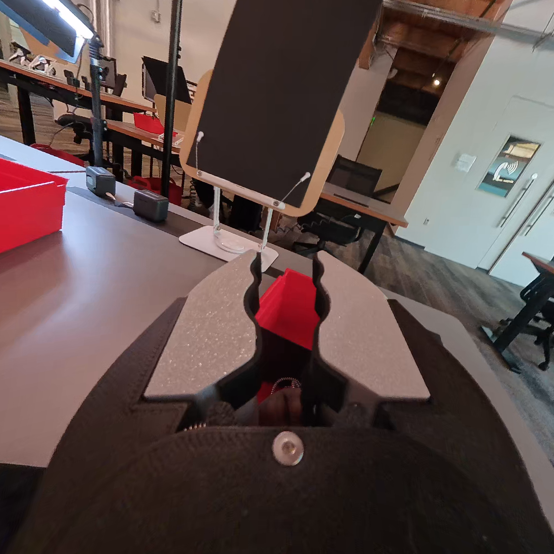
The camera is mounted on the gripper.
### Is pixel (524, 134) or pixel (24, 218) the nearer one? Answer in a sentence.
The nearer to the camera, of pixel (524, 134) and pixel (24, 218), is pixel (24, 218).

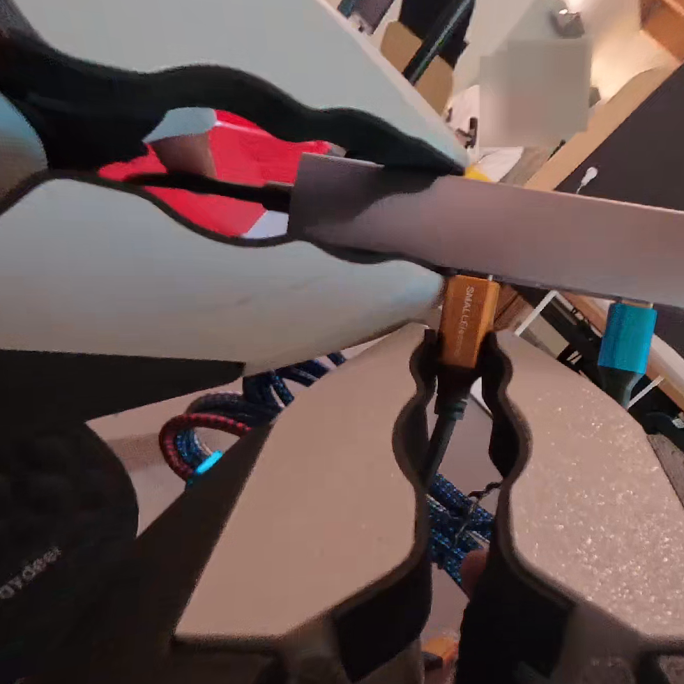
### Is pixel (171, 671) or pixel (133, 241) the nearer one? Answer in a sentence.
The nearer to the camera, of pixel (171, 671) and pixel (133, 241), is pixel (171, 671).

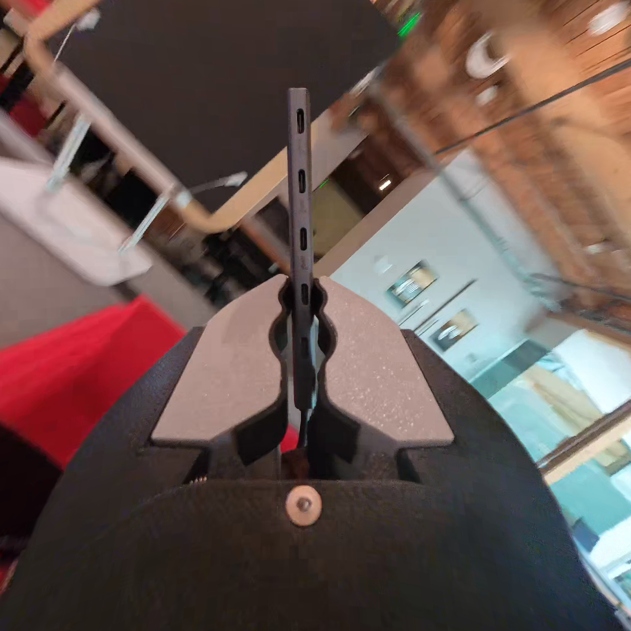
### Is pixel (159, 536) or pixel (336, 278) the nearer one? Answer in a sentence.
The nearer to the camera, of pixel (159, 536) and pixel (336, 278), is pixel (159, 536).

